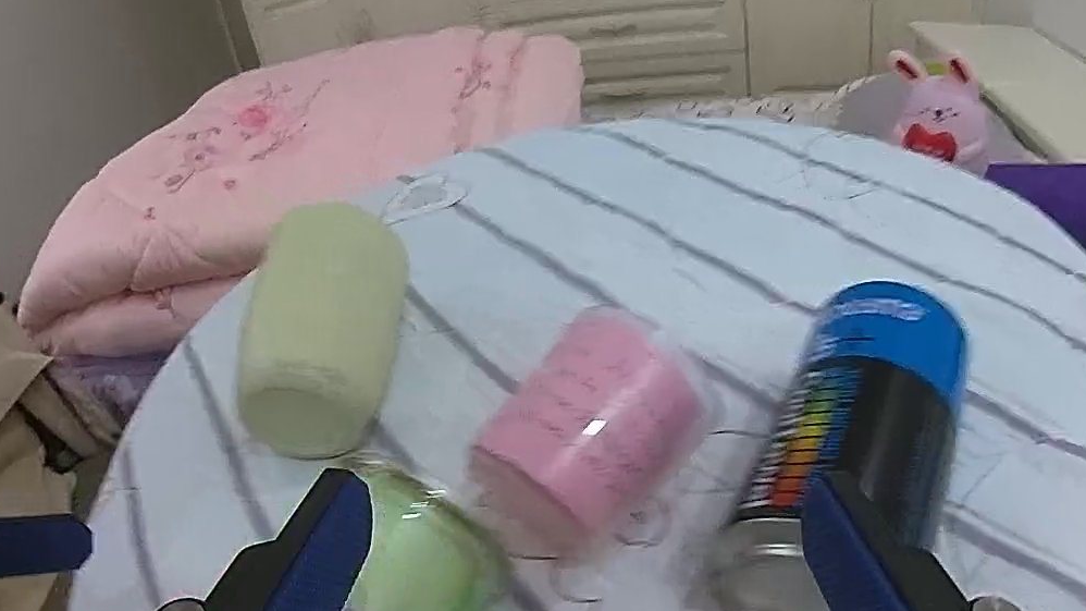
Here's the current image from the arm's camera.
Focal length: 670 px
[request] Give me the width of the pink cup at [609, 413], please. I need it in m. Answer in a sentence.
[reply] A grasp on the pink cup at [609, 413] requires a jaw opening of about 0.078 meters.
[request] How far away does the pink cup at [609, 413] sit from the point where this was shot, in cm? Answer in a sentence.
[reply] The estimated depth of the pink cup at [609, 413] from the camera is 21.1 centimeters.
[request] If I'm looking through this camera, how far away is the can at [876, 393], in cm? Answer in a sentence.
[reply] Along the camera's viewing axis, the can at [876, 393] is 18.6 centimeters out.
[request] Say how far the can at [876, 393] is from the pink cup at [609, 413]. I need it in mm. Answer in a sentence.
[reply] The Euclidean distance from the can at [876, 393] to the pink cup at [609, 413] measures 83 millimeters.
